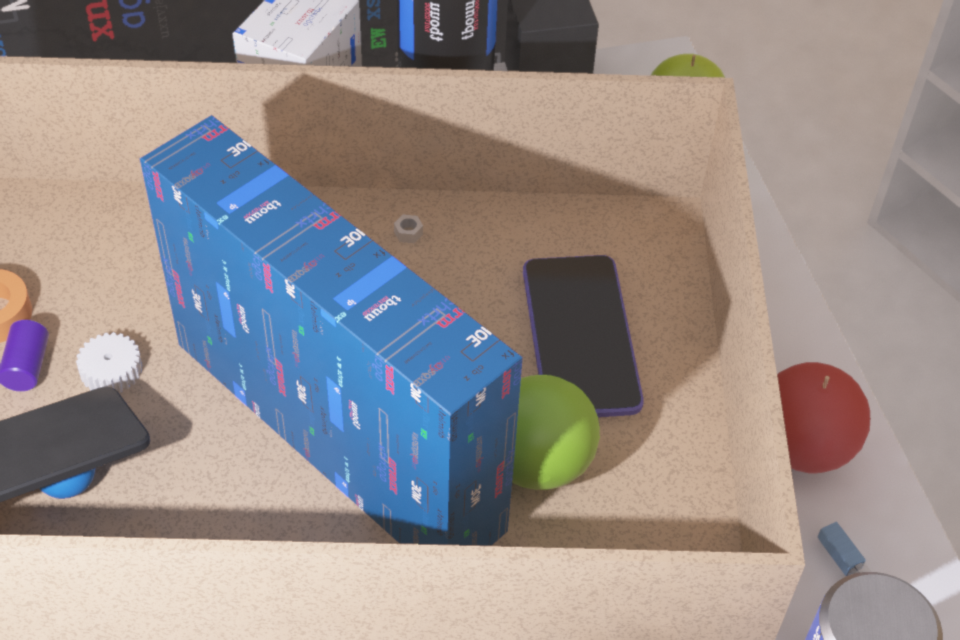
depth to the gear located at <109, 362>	100.5 cm.
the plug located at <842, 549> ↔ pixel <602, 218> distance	32.6 cm.
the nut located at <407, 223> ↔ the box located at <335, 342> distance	29.2 cm.
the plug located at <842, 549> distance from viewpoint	93.5 cm.
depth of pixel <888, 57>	259.7 cm.
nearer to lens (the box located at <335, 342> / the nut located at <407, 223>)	The box.
